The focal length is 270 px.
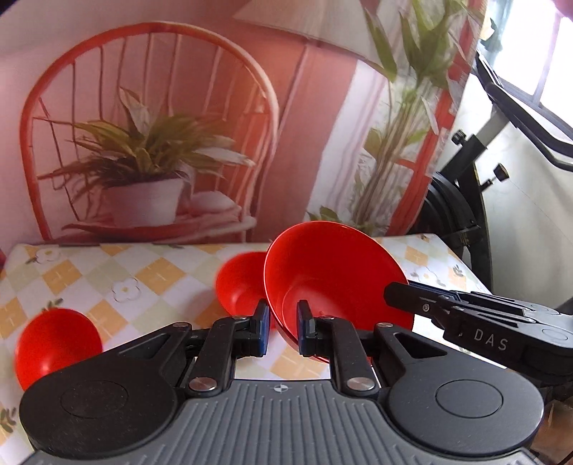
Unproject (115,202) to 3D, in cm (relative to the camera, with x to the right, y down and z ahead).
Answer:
(-28.0, -6.4, 38.5)

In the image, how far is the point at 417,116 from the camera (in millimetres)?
513

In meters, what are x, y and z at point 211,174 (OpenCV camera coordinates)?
(-0.120, -0.114, 0.436)

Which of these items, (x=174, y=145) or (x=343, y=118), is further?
(x=343, y=118)

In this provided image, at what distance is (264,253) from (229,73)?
25.7 centimetres

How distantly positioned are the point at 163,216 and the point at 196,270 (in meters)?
0.142

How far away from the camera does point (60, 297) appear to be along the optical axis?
269 mm

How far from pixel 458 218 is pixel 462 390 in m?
0.842

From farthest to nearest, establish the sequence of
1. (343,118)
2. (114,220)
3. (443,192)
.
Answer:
(443,192) > (343,118) > (114,220)

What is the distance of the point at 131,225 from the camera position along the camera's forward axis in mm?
425

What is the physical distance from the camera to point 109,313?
282 millimetres

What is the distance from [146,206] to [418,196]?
0.698 m

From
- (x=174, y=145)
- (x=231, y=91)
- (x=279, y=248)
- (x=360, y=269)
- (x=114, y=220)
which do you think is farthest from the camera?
(x=114, y=220)

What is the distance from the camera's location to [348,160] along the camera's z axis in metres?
0.538

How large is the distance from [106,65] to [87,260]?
28.3cm

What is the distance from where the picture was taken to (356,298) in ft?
0.683

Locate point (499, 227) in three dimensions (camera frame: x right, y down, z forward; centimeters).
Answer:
(86.6, -5.4, 80.5)

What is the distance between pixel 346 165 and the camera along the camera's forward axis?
546 millimetres

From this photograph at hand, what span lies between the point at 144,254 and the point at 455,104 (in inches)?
31.10

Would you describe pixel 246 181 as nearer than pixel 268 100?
No

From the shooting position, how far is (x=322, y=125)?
0.448 meters

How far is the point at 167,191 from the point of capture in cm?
41.8

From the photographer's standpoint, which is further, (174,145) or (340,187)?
(340,187)
